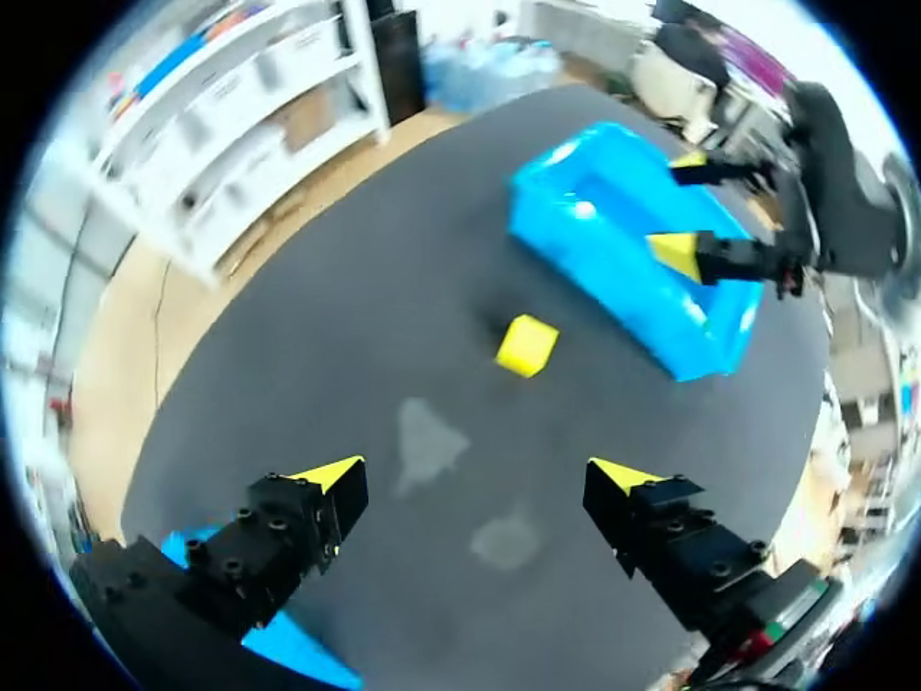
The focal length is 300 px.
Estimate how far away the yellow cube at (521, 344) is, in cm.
21.4
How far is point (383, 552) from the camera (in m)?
0.20
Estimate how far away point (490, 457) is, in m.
0.22
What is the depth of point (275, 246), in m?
1.07
